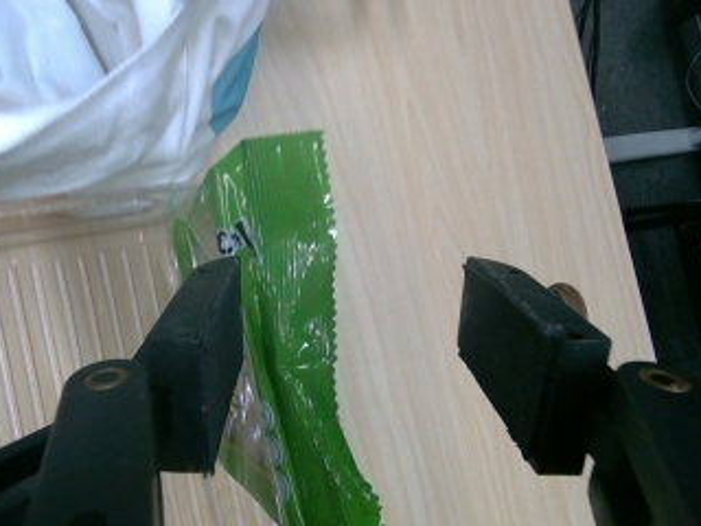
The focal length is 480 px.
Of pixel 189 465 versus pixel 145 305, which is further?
pixel 145 305

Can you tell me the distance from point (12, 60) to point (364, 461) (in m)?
0.278

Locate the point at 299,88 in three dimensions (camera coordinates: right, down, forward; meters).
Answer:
(-0.031, -0.105, 0.285)

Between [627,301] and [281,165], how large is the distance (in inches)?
14.12

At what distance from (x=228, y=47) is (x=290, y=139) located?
9.4cm

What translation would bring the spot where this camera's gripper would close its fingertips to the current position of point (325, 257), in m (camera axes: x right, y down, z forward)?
(-0.006, -0.008, 0.013)

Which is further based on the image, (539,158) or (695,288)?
(695,288)

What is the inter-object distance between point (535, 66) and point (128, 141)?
1.043 ft

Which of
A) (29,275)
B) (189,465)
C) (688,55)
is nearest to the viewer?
(189,465)

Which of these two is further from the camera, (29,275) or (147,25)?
(29,275)

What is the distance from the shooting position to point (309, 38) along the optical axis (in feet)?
0.953

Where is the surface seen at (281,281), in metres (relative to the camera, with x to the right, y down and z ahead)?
(-0.018, 0.005, 0.124)

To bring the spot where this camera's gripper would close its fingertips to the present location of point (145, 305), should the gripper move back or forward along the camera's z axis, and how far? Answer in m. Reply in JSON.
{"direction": "forward", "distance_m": 0.126}

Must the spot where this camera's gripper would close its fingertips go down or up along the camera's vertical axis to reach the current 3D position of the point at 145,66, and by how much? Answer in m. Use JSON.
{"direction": "up", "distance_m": 0.069}

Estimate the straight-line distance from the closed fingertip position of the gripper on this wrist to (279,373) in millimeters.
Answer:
29

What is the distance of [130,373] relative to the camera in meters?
0.064

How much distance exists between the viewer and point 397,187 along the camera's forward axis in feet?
1.012

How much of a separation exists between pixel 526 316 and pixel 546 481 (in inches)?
12.43

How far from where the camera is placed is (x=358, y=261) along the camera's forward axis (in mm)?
292

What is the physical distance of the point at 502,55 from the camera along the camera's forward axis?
35.6 centimetres

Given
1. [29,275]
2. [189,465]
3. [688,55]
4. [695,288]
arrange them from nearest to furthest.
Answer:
[189,465] → [29,275] → [695,288] → [688,55]

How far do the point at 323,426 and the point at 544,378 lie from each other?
0.204 ft

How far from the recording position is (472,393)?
0.321m

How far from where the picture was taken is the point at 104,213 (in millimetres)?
231

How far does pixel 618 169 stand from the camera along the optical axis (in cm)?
127.5

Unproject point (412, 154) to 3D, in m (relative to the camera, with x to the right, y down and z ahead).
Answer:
(0.040, -0.071, 0.315)

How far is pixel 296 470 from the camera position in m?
0.121
